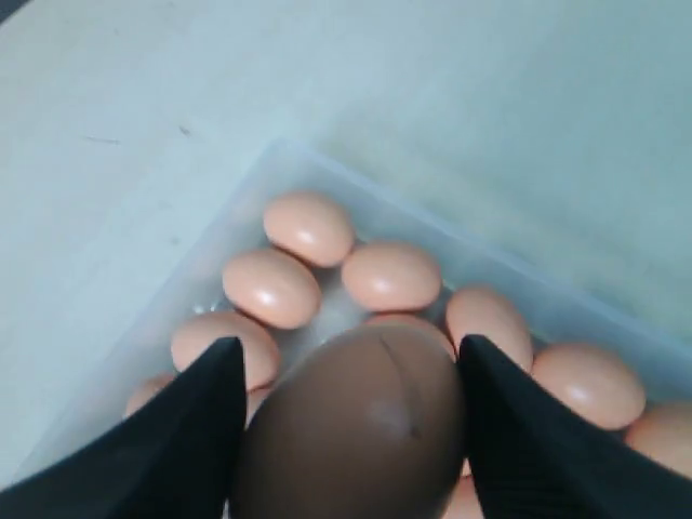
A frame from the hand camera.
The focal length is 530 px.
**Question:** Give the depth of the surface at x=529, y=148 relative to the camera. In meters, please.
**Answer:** 0.373 meters.

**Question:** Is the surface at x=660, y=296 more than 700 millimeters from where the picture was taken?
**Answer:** No.

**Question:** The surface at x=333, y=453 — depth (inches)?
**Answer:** 3.5 inches.

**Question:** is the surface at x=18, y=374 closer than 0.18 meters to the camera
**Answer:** No.

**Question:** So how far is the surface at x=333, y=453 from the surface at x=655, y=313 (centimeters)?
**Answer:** 31.2 centimeters.

